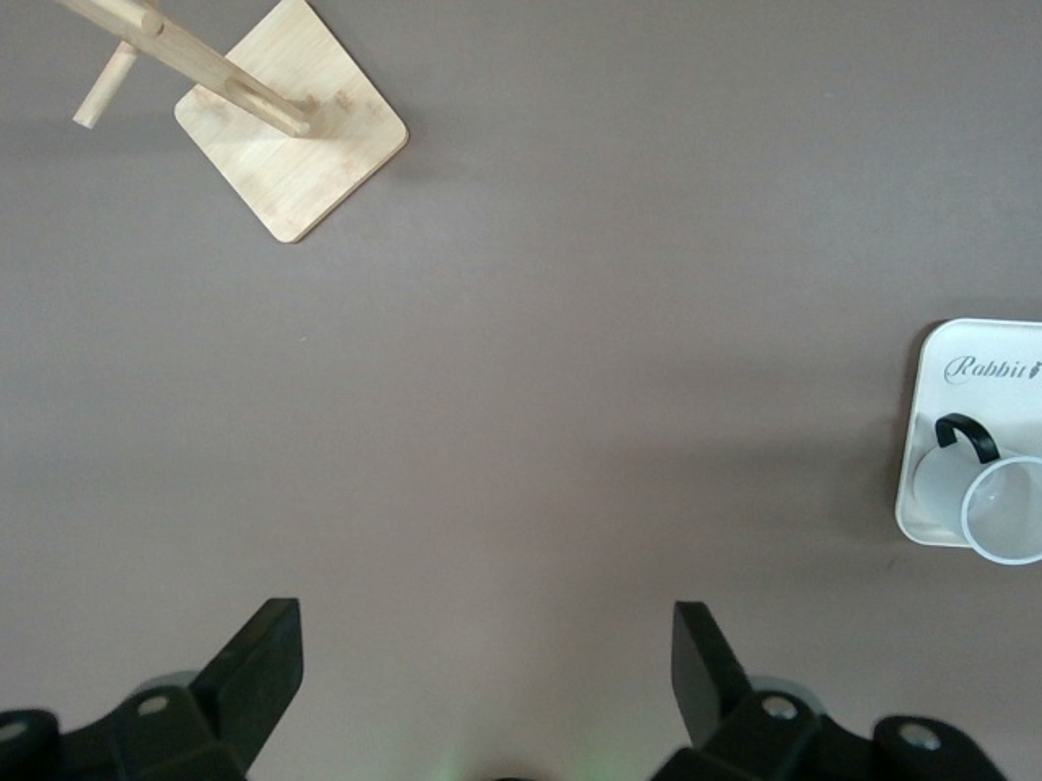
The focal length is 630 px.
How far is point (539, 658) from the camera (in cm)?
66.1
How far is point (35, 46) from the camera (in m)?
0.585
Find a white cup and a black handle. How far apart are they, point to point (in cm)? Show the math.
White cup: at (989, 516), depth ≈ 59.1 cm
Black handle: at (950, 423), depth ≈ 56.5 cm
Offset across the image ≈ 10.4 cm
Depth offset = 59.1 − 56.5 = 2.6 cm
Distance = √(offset across the image² + depth offset²) = √(10.4² + 2.6²) = 10.7 cm
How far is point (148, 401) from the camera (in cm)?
63.5
